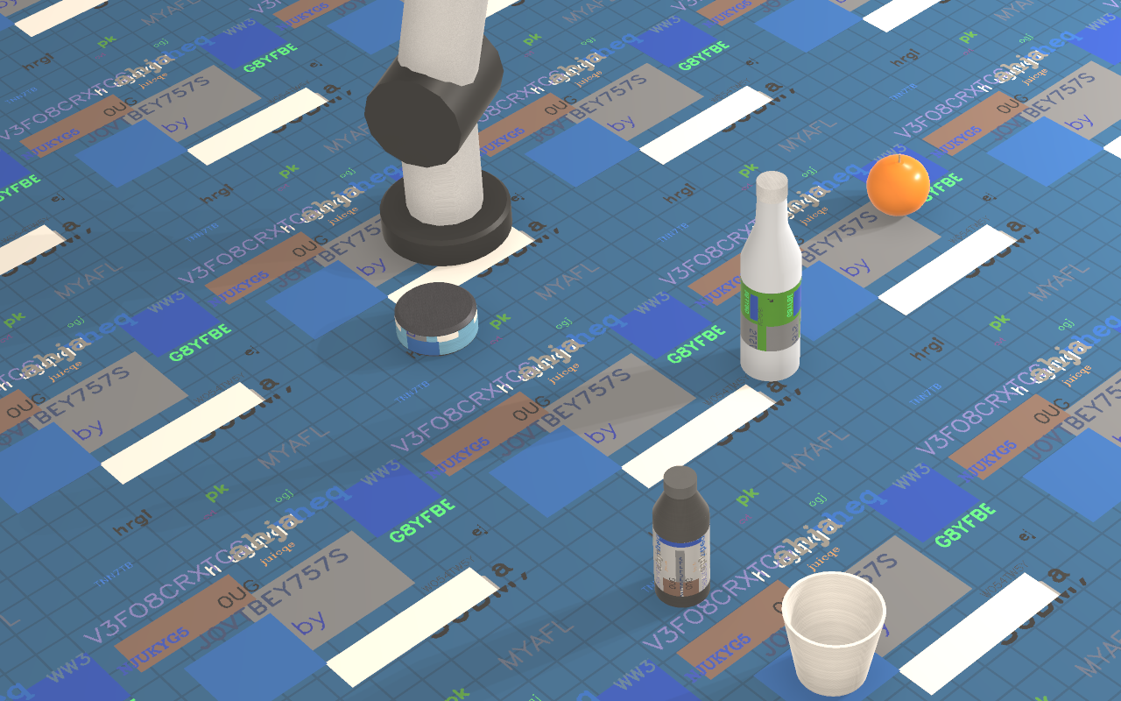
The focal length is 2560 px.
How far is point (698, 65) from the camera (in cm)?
299.0
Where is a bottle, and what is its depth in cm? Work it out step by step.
Location: (681, 541)
Edges: (652, 536), (709, 536)
Size in pixels = 709 - 652 = 57 px
Actual size ≈ 5.1 cm
Distance from the camera = focal length · actual size / size in pixels = 2560 · 5.1 / 57 = 229.1 cm
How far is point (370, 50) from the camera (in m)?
3.04
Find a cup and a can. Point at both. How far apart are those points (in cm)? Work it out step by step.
Cup: at (833, 630), depth ≈ 229.3 cm
Can: at (436, 319), depth ≈ 261.4 cm
Gap in the image plane ≈ 46.6 cm
Depth gap = 261.4 - 229.3 = 32.1 cm
Total distance = √(gap in the image plane² + depth gap²) = √(46.6² + 32.1²) = 56.6 cm
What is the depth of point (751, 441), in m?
2.51
